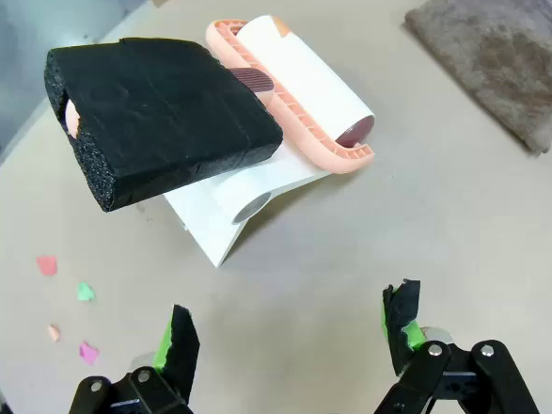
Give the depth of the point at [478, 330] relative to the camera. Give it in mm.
213 millimetres
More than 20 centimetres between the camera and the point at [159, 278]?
Yes
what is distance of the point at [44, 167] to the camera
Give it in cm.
28.3 centimetres
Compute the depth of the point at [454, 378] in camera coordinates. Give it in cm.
8.4 centimetres
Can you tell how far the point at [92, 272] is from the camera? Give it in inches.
10.3 inches
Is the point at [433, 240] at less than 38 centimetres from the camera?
Yes
